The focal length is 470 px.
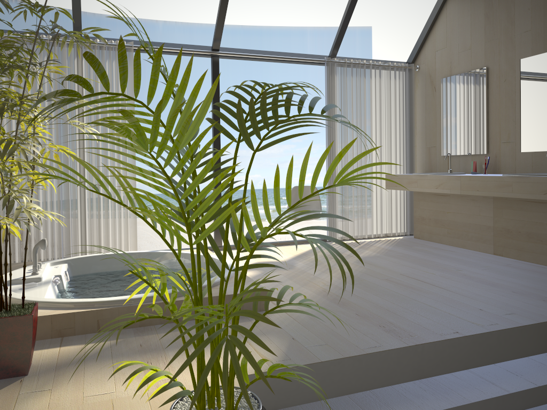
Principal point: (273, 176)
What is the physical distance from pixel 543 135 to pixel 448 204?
1253mm

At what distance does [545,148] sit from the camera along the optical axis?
13.7ft

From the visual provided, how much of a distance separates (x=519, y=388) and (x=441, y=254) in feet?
8.08

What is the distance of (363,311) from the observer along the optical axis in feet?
9.31

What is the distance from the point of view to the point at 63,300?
102 inches

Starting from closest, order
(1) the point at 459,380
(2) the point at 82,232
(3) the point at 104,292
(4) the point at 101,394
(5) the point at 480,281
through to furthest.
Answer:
(4) the point at 101,394 → (1) the point at 459,380 → (3) the point at 104,292 → (5) the point at 480,281 → (2) the point at 82,232

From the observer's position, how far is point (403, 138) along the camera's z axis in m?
5.68

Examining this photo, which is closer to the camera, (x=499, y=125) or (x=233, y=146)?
(x=499, y=125)

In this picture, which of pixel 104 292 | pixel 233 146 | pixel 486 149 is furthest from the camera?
pixel 233 146

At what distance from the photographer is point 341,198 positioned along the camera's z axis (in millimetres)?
5391

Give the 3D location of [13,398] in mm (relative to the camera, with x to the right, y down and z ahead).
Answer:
(-998, 850, 1811)

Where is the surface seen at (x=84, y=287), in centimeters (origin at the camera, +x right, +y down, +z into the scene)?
(-138, 81, 344)

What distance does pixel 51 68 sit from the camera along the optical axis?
91.6 inches

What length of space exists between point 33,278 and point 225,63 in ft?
42.5

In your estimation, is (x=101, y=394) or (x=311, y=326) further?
(x=311, y=326)

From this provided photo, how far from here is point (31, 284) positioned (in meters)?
3.02

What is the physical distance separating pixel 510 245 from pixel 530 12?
2129mm

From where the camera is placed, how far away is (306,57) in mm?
5330

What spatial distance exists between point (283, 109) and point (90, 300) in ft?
44.1

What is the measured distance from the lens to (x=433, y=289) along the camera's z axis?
3.33 metres

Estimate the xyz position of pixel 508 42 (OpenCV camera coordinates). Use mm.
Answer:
(2241, -1274, 4503)

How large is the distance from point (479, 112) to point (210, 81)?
11485 millimetres
